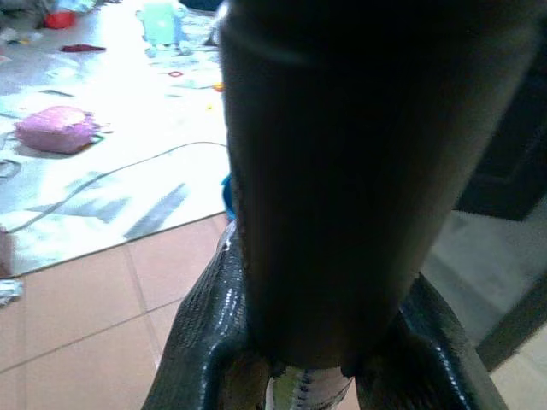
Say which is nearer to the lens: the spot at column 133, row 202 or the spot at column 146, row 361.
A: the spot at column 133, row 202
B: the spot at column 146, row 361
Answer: B
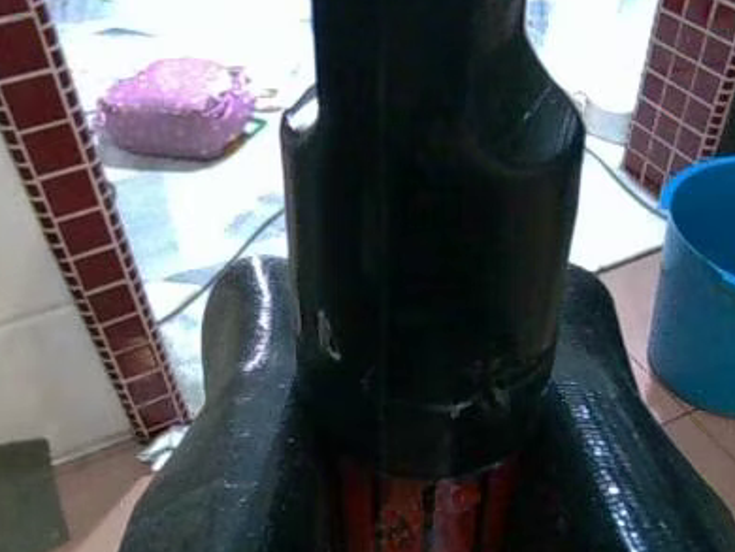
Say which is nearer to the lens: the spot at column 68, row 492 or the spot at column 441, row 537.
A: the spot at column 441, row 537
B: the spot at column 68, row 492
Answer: A
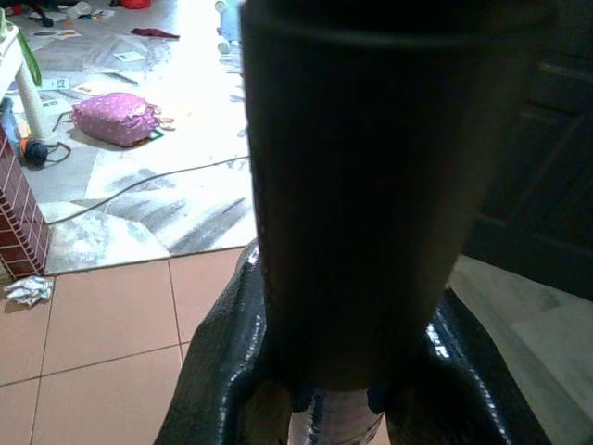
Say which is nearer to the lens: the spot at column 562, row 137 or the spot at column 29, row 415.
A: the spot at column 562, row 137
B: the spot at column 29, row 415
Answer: B
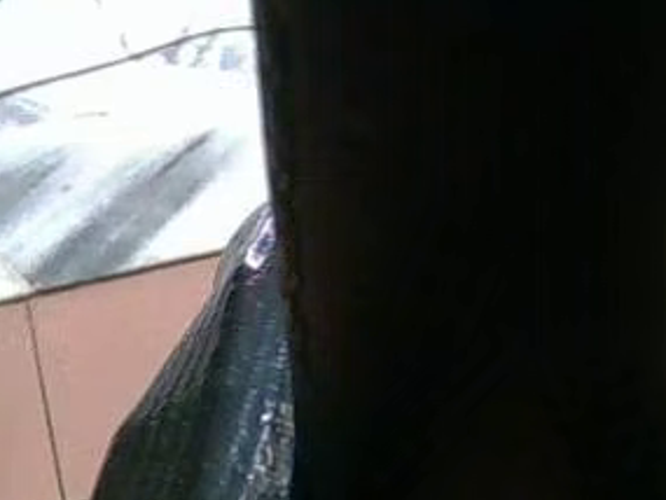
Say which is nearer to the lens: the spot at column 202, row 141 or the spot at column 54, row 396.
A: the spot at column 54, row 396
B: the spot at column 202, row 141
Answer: A
